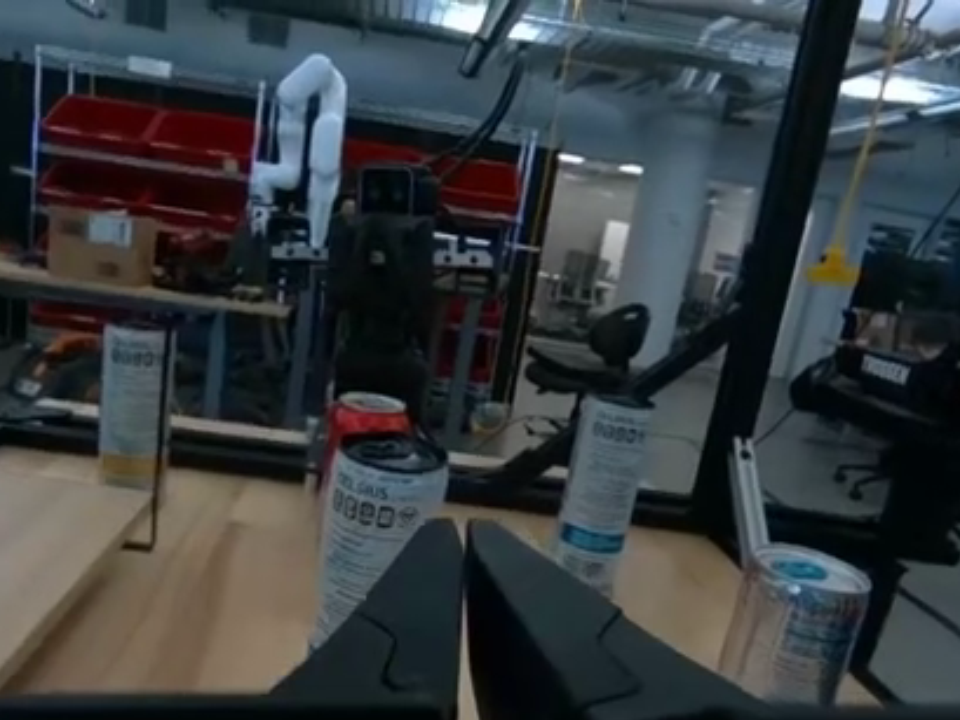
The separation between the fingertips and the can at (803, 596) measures 30 centimeters.
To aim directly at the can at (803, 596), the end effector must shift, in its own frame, down.
